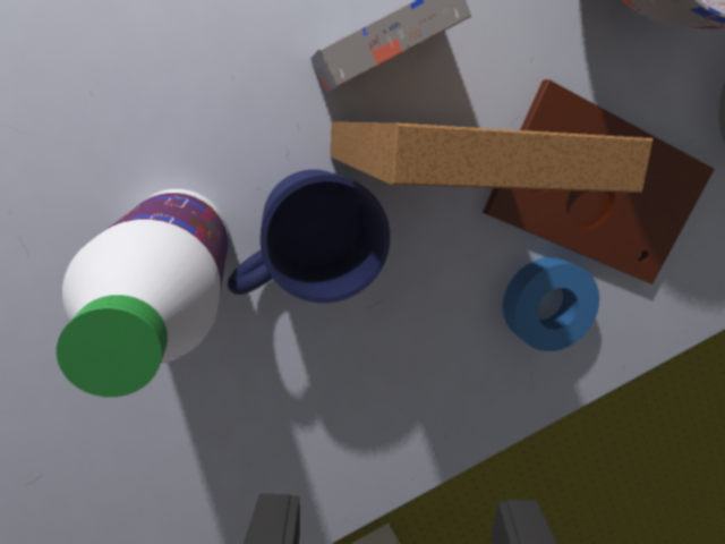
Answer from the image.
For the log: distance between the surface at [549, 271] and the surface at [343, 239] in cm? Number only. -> 15
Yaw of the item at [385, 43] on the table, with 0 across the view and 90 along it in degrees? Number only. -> 26
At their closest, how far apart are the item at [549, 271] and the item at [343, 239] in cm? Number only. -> 12
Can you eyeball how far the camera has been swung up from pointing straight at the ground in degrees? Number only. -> 20
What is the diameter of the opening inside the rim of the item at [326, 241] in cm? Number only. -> 6
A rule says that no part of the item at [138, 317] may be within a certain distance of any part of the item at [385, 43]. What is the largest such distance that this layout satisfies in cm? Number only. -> 10
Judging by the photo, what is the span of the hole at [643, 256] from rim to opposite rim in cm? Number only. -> 1
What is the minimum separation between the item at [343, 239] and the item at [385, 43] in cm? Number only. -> 4
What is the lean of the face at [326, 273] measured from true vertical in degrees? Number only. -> 3
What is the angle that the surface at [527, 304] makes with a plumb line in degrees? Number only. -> 90
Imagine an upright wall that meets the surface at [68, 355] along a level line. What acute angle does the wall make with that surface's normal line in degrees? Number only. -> 0
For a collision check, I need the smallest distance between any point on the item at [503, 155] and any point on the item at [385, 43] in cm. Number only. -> 2
